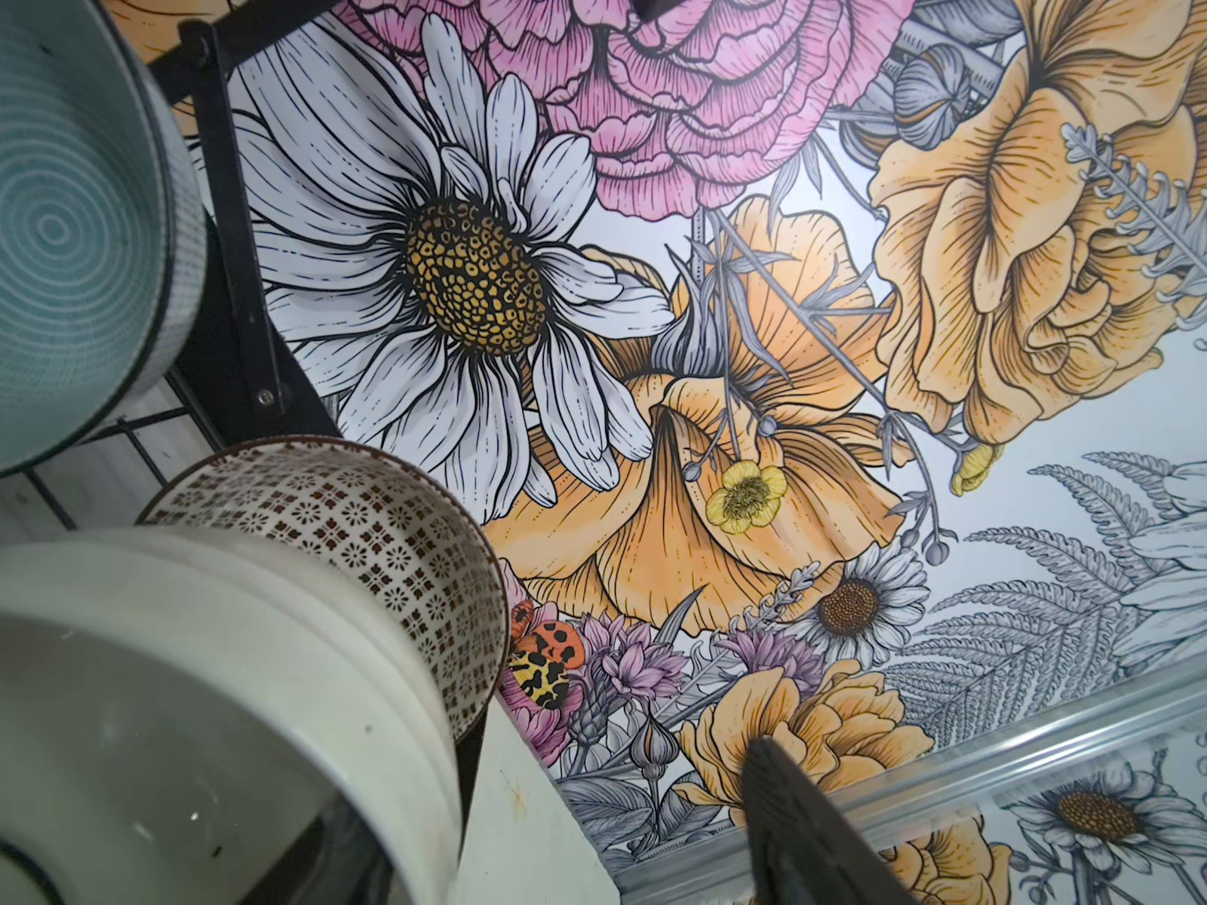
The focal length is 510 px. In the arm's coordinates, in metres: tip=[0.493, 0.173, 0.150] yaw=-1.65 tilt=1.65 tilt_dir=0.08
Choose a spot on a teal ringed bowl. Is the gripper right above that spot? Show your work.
Teal ringed bowl: at (16, 235)
Where the gripper would land: (460, 816)
Error right in the image ~ -0.149 m
Error up in the image ~ 0.069 m
Image right, in the arm's axes = (cos(yaw), sin(yaw)) = (cos(-1.65), sin(-1.65)) = (-0.079, -0.997)
Image up, in the arm's axes = (-sin(yaw), cos(yaw)) = (0.997, -0.079)
Move = error right * image right + error up * image up = -0.149 * (-0.079, -0.997) + 0.069 * (0.997, -0.079) = (0.081, 0.143) m
Goal = tip + move = (0.493, 0.173) + (0.081, 0.143) = (0.574, 0.316) m
Length of the move = sqrt(0.081**2 + 0.143**2) = 0.164 m
Lined up (within 0.02 m)? 0.164 >= 0.02, so no
